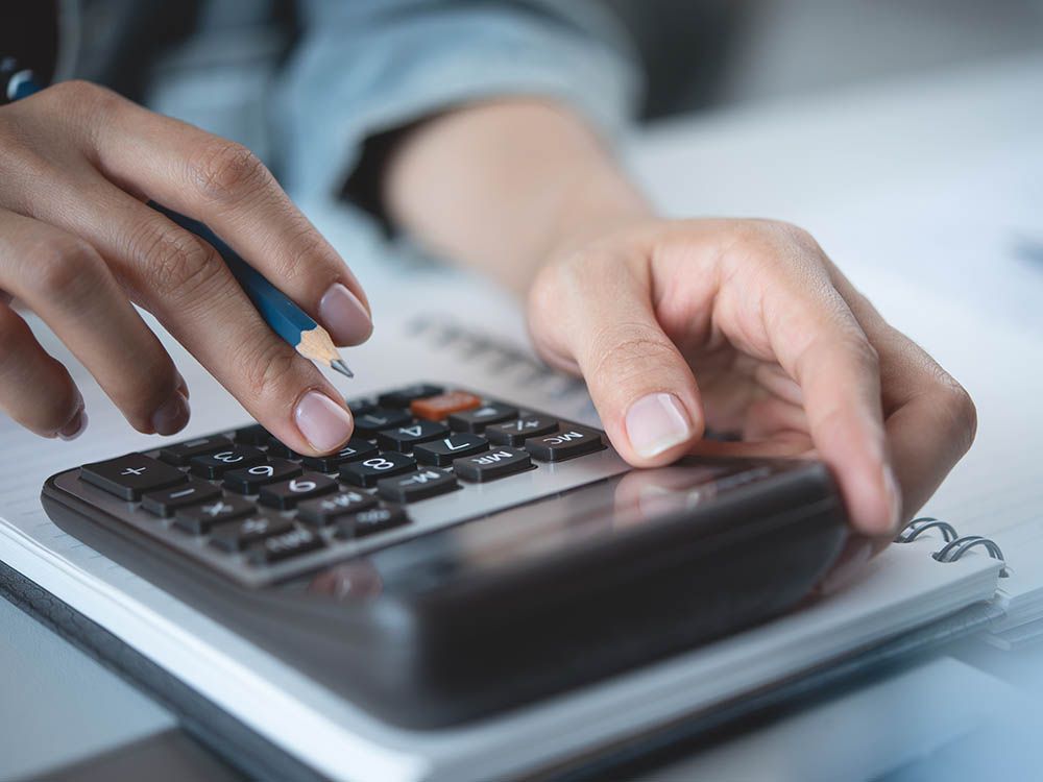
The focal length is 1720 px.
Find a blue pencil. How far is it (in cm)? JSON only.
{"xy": [269, 299], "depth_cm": 38.3}
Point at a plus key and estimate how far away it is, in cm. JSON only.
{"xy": [131, 475], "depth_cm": 36.4}
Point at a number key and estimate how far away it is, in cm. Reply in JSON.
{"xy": [260, 475], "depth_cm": 35.6}
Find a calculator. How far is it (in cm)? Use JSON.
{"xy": [461, 545], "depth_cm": 31.4}
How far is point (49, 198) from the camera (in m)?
0.385
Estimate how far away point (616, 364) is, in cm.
37.2
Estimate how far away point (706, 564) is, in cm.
30.7
